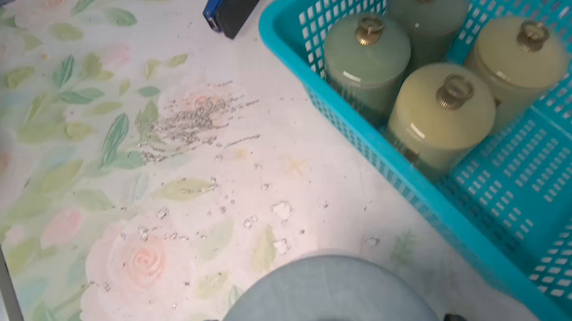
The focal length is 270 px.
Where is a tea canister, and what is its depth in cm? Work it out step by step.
Position in the image: (520, 58)
Edges: (480, 31), (536, 98)
Size in the image = √((536 - 480)² + (98 - 31)²) = 87 px
True size ≈ 7.7 cm
Distance = focal length × true size / size in the image = 270 × 7.7 / 87 = 23.9 cm
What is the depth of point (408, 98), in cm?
22.0
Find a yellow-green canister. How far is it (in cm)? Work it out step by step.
Position in the image: (443, 112)
Edges: (405, 80), (472, 147)
Size in the image = √((472 - 405)² + (147 - 80)²) = 95 px
True size ≈ 7.4 cm
Distance = focal length × true size / size in the image = 270 × 7.4 / 95 = 21.0 cm
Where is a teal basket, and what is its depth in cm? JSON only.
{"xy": [567, 208], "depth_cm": 28.7}
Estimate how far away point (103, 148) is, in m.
0.308
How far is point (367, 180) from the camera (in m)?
0.296
